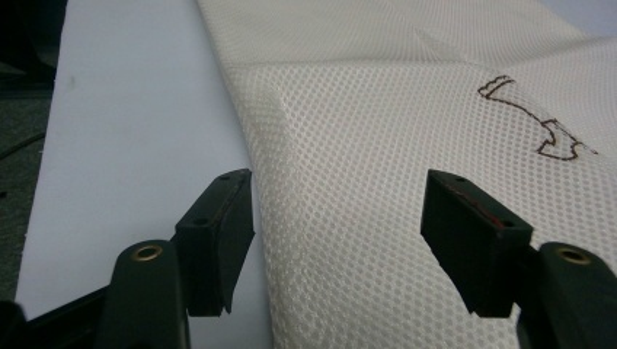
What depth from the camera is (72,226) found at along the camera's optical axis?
135 millimetres

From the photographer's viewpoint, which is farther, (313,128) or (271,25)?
(271,25)

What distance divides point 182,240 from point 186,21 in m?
0.232

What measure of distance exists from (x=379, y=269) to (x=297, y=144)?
0.266ft

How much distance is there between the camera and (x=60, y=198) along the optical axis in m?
0.141

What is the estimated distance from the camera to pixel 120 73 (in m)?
0.198

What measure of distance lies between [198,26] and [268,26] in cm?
5.5

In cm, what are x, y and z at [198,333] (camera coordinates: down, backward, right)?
(6.0, -11.9, -4.2)

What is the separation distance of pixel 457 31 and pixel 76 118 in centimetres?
31.2

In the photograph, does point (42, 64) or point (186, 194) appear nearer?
point (186, 194)

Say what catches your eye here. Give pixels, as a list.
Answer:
- mesh (364, 181)

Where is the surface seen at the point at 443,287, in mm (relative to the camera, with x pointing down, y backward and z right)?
(50, -140, 60)

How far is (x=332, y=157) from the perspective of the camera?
0.585 ft

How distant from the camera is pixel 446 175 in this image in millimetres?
95

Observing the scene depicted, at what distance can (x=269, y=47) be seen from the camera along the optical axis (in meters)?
0.239

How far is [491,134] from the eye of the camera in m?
0.202

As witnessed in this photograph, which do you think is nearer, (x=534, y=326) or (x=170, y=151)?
(x=534, y=326)

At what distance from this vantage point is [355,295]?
0.435ft
